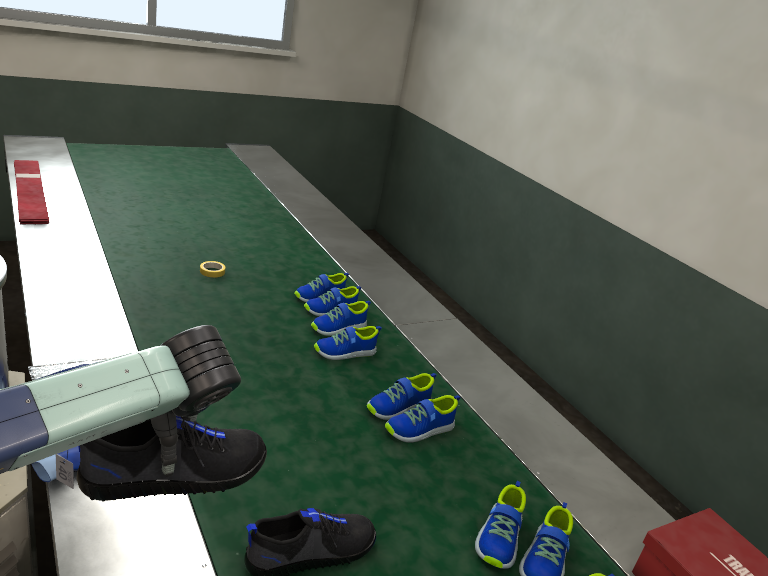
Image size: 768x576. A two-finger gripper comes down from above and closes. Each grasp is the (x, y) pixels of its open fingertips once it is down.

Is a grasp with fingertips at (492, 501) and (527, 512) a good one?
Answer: Yes

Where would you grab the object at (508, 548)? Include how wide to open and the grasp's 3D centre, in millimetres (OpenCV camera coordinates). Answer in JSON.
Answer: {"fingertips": [[485, 515], [525, 527]], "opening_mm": 83, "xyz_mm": [245, 473, 1345]}

